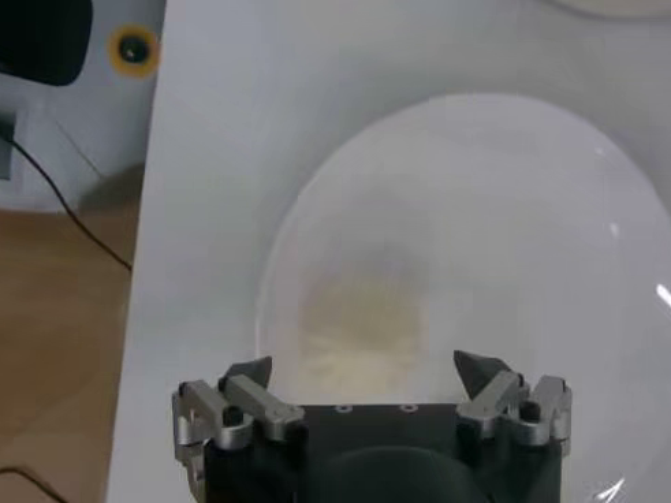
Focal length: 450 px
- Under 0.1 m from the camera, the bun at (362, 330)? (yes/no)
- No
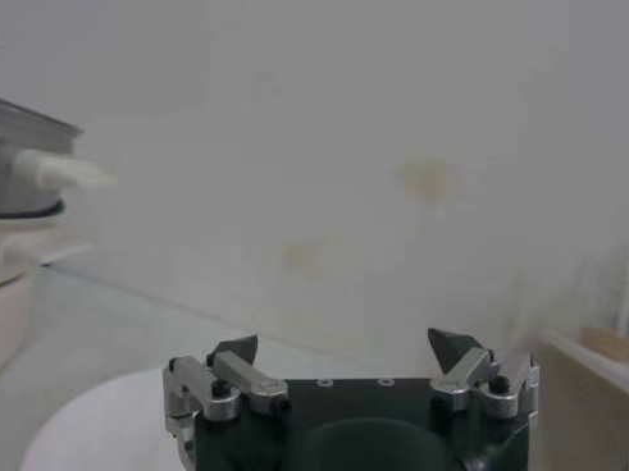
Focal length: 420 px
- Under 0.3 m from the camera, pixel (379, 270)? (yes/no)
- No
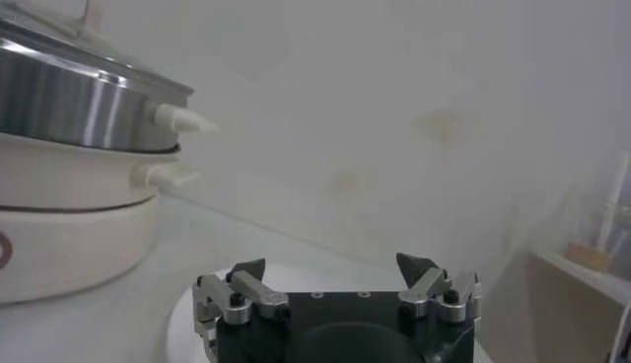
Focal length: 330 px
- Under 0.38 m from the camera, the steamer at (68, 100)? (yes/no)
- Yes
